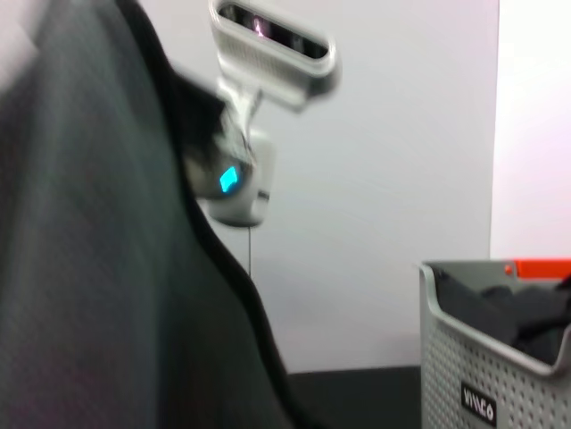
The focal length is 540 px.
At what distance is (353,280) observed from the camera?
831 millimetres

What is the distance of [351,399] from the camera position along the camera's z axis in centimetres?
68.8

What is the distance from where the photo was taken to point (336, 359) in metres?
0.823

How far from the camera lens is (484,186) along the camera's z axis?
0.860 m

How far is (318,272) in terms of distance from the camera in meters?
0.822

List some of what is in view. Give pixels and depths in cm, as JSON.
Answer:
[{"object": "white wall", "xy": [401, 179], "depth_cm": 84.1}]

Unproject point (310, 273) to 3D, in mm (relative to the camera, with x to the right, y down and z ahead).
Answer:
(30, 88, 820)

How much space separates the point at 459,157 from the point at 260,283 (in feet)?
1.204

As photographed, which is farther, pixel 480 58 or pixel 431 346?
pixel 480 58

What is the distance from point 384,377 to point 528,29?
541 millimetres

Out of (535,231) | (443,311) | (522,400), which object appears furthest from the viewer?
(535,231)

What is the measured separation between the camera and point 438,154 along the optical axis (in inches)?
33.41

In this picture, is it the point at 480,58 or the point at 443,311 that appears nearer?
the point at 443,311

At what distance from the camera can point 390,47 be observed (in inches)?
32.83

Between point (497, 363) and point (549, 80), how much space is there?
1.652 feet

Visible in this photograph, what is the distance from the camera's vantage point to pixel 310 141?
2.688 ft

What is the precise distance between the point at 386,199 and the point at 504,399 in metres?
0.478

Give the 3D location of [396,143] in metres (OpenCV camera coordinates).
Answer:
(0.163, -0.112, 0.839)
